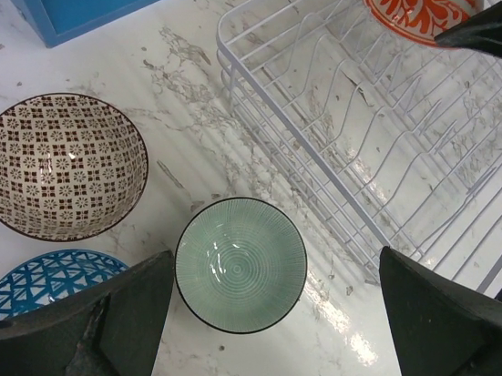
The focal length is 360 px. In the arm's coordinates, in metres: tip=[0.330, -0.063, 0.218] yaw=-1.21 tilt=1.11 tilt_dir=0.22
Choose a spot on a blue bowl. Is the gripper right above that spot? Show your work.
Blue bowl: pixel (60, 273)
Spot straight below the gripper: (223, 276)
Gap right in the image ≈ -0.132 m
Gap up in the image ≈ 0.001 m
Image right, in the arm's axes = (cos(yaw), sin(yaw)) = (cos(-1.21), sin(-1.21)) = (0.353, -0.936)
Image up, in the arm's axes = (-sin(yaw), cos(yaw)) = (0.936, 0.353)
Move = gap right × image right + gap up × image up = -0.132 × (0.353, -0.936) + 0.001 × (0.936, 0.353) = (-0.046, 0.124) m
Goal = tip + move = (0.330, -0.063) + (-0.046, 0.124) = (0.284, 0.061) m
Distance to move = √((-0.046)² + 0.124²) = 0.132 m
Lined up (within 0.02 m)? 0.132 ≥ 0.02, so no
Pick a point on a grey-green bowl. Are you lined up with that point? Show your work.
Grey-green bowl: pixel (240, 253)
Spot straight below the gripper: (223, 276)
Gap right in the image ≈ 0.016 m
Gap up in the image ≈ 0.022 m
Image right, in the arm's axes = (cos(yaw), sin(yaw)) = (cos(-1.21), sin(-1.21)) = (0.353, -0.936)
Image up, in the arm's axes = (-sin(yaw), cos(yaw)) = (0.936, 0.353)
Move = gap right × image right + gap up × image up = 0.016 × (0.353, -0.936) + 0.022 × (0.936, 0.353) = (0.026, -0.007) m
Goal = tip + move = (0.330, -0.063) + (0.026, -0.007) = (0.356, -0.070) m
Distance to move = √(0.026² + (-0.007)²) = 0.027 m
Lined up (within 0.02 m)? 0.027 ≥ 0.02, so no
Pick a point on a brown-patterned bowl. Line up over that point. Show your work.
Brown-patterned bowl: pixel (66, 161)
Spot straight below the gripper: (223, 276)
Gap right in the image ≈ -0.141 m
Gap up in the image ≈ 0.099 m
Image right, in the arm's axes = (cos(yaw), sin(yaw)) = (cos(-1.21), sin(-1.21)) = (0.353, -0.936)
Image up, in the arm's axes = (-sin(yaw), cos(yaw)) = (0.936, 0.353)
Move = gap right × image right + gap up × image up = -0.141 × (0.353, -0.936) + 0.099 × (0.936, 0.353) = (0.043, 0.167) m
Goal = tip + move = (0.330, -0.063) + (0.043, 0.167) = (0.373, 0.104) m
Distance to move = √(0.043² + 0.167²) = 0.172 m
Lined up to begin with (within 0.02 m)? 0.172 ≥ 0.02, so no
